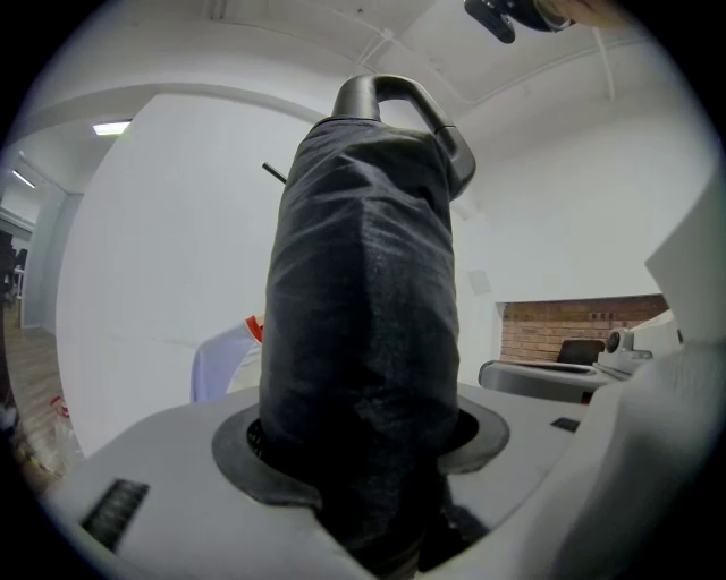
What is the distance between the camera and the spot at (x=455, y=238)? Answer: The distance from the camera to the spot at (x=455, y=238) is 125.1 centimetres.
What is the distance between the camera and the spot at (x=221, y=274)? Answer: The distance from the camera to the spot at (x=221, y=274) is 49.3 centimetres.
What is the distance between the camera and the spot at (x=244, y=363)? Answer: The distance from the camera to the spot at (x=244, y=363) is 26.5 centimetres.
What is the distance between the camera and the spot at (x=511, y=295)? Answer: The distance from the camera to the spot at (x=511, y=295) is 112.1 centimetres.
